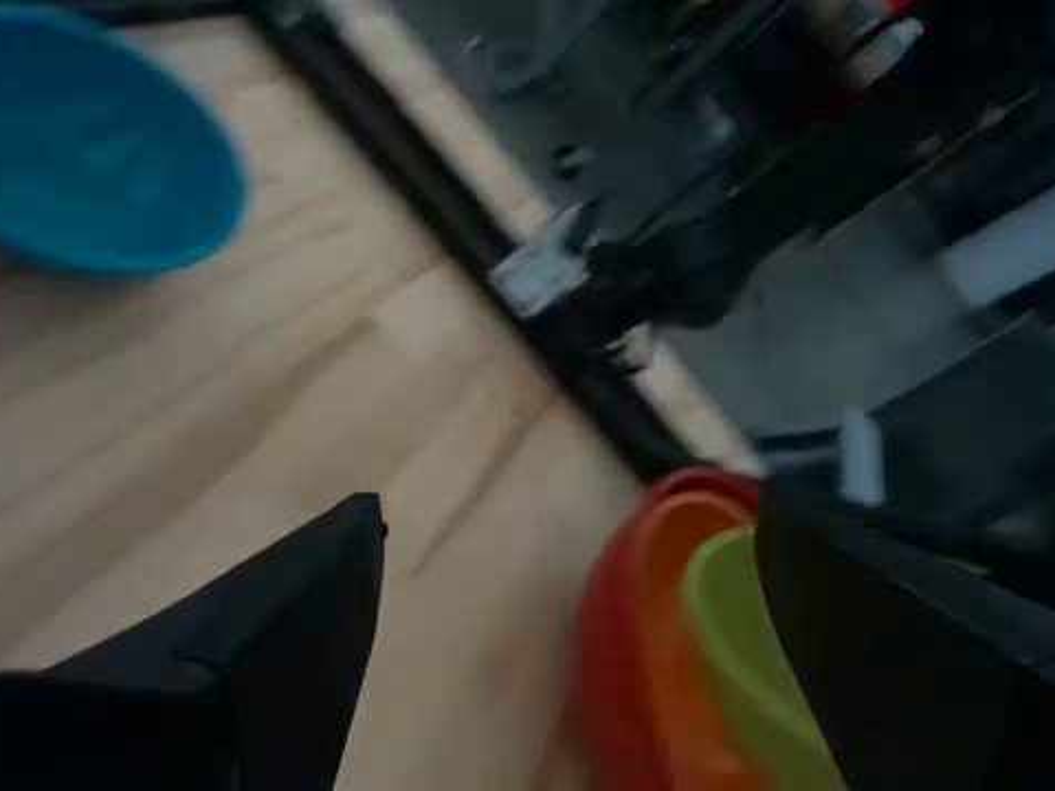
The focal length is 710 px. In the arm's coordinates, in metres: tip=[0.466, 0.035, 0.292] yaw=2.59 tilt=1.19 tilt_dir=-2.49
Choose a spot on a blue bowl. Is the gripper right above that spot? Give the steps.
Blue bowl: at (69, 150)
Going straight down, the gripper lands: below the picture
Error right in the picture ≈ -0.116 m
Error up in the picture ≈ 0.284 m
Picture right, in the arm's axes = (cos(yaw), sin(yaw)) = (cos(2.59), sin(2.59)) = (-0.852, 0.524)
Picture up, in the arm's axes = (-sin(yaw), cos(yaw)) = (-0.524, -0.852)
Move = error right × picture right + error up × picture up = -0.116 × (-0.852, 0.524) + 0.284 × (-0.524, -0.852) = (-0.050, -0.303) m
New position = tip + move = (0.466, 0.035) + (-0.050, -0.303) = (0.416, -0.268) m
Length of the move = √((-0.050)² + (-0.303)²) = 0.307 m
Lined up (within 0.02 m)? 0.307 ≥ 0.02, so no
